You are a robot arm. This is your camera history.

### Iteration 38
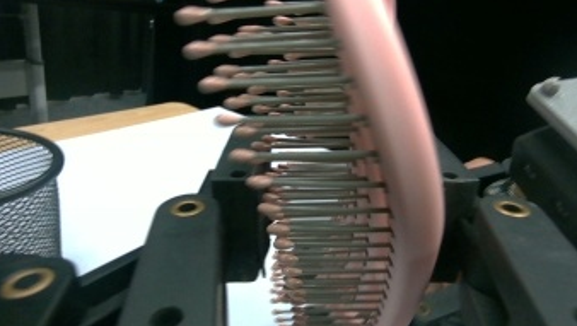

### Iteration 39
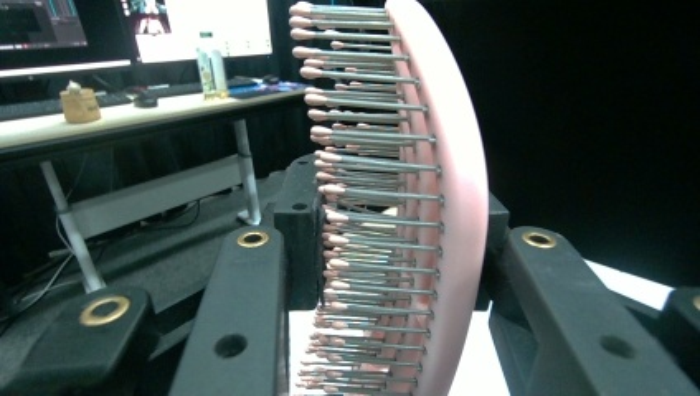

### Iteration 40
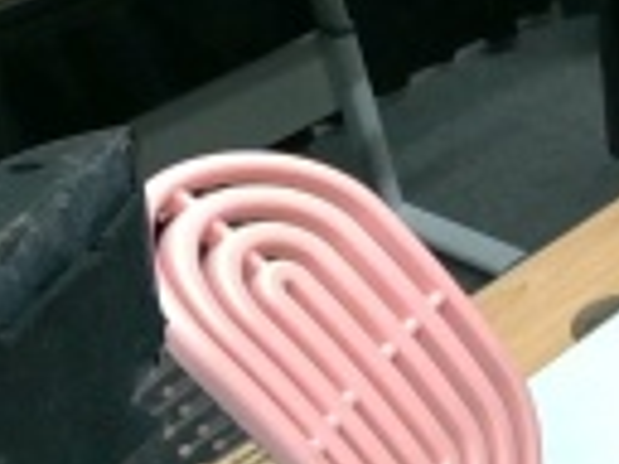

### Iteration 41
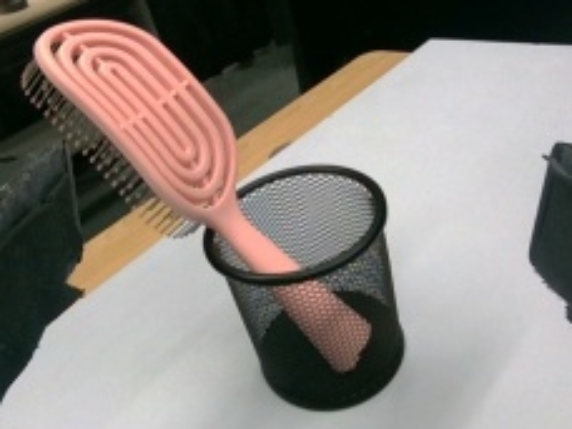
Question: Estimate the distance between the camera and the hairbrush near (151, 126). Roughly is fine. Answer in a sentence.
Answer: That's 25 centimeters.

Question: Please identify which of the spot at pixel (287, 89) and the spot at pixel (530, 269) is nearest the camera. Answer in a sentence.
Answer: The spot at pixel (530, 269) is the nearer one.

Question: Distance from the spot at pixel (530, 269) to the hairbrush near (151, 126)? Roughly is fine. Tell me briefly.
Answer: approx 24 centimeters

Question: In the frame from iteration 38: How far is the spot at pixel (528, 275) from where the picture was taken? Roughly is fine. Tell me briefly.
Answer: Around 6 centimeters.

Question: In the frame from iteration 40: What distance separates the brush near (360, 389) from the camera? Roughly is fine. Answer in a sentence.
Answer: The camera is 21 centimeters from the brush near (360, 389).

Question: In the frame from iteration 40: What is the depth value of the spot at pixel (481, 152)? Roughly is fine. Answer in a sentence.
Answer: It's 211 centimeters away.

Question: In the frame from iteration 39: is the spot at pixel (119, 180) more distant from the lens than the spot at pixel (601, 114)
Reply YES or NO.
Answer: YES.

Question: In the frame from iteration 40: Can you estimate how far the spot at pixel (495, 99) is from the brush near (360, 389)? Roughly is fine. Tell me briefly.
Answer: About 218 centimeters, straight-line.

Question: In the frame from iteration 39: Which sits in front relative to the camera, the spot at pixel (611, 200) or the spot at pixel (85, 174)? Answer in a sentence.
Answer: The spot at pixel (611, 200) sits closer.

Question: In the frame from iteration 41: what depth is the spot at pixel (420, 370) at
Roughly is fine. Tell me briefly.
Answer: About 30 centimeters from the camera.

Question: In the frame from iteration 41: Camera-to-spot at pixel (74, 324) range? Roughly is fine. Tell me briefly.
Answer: Roughly 40 centimeters from the viewpoint.

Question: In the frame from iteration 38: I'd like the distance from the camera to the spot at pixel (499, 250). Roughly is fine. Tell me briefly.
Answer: Somewhere near 6 centimeters.

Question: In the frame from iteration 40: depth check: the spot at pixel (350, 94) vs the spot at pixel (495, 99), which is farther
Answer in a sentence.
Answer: The spot at pixel (495, 99) is further.

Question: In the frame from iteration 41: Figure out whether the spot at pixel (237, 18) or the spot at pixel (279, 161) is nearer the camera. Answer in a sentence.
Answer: That would be the spot at pixel (279, 161).

